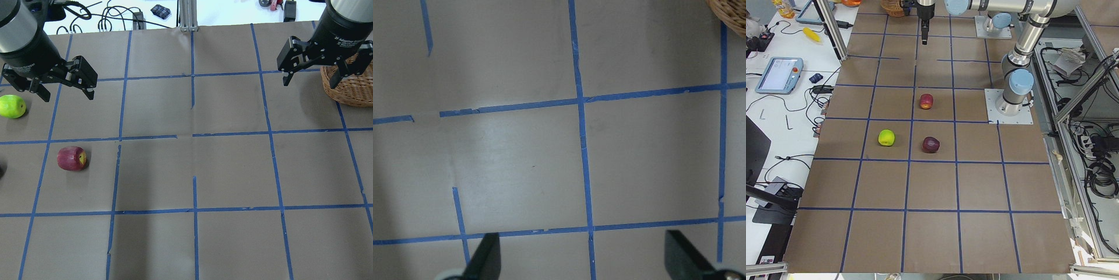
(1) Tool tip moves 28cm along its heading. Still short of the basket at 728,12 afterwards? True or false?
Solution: False
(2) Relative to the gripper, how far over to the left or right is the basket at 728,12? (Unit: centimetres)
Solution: right by 20.9
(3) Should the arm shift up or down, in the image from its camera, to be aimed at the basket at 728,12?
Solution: up
